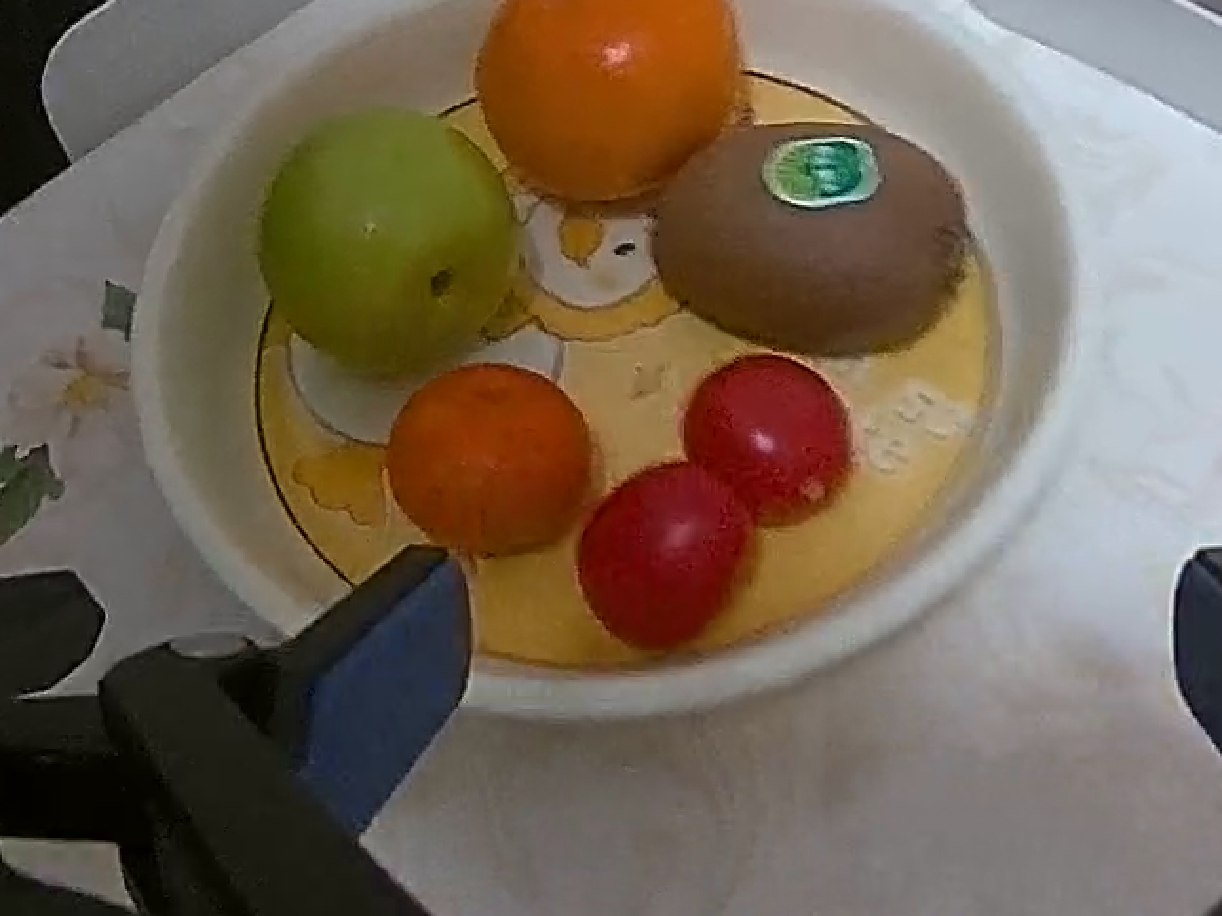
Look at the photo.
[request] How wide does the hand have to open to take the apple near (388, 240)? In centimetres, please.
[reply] 5.4 centimetres.
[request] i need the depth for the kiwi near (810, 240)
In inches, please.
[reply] 10.9 inches.
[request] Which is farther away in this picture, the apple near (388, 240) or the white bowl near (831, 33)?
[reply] The white bowl.
